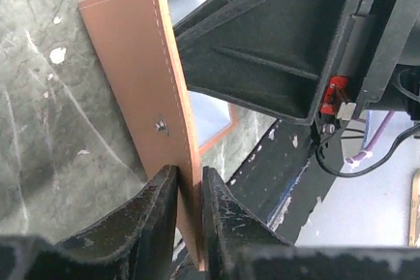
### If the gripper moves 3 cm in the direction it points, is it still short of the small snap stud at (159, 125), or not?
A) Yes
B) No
B

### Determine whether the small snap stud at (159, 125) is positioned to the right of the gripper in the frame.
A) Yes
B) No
B

